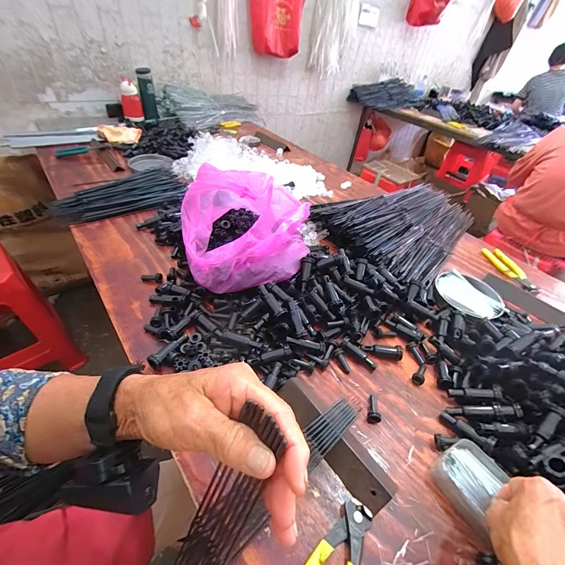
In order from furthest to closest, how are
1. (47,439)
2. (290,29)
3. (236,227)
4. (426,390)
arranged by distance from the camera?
(290,29), (236,227), (426,390), (47,439)

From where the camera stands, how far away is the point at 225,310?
505 millimetres

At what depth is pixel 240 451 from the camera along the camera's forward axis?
0.182 metres

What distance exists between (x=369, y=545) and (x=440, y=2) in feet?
9.066

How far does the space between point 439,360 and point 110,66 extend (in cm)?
165.5

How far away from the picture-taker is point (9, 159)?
99.8cm

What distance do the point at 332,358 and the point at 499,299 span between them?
386mm

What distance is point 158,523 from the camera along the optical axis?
46.8 centimetres

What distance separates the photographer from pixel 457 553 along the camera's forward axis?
31.1 centimetres

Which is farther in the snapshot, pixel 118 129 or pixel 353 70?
pixel 353 70

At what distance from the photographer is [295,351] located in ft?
1.485

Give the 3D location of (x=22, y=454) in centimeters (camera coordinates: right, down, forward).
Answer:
(-22.0, 14.5, 24.4)

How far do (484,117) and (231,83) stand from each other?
1.679 m

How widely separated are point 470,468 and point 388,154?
8.800ft

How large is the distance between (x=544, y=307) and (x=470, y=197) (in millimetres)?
2197

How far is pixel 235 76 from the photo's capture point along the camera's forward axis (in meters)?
1.663

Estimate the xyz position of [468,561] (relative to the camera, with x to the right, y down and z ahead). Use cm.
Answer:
(19.7, 29.7, 30.7)

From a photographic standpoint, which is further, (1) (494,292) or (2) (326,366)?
(1) (494,292)

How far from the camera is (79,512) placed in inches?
16.67

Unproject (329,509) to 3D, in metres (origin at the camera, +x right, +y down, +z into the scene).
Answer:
(0.054, 0.257, 0.328)

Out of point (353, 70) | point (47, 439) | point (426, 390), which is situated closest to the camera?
point (47, 439)

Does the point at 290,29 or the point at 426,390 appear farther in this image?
the point at 290,29

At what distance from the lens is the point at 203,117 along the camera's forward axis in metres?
1.360
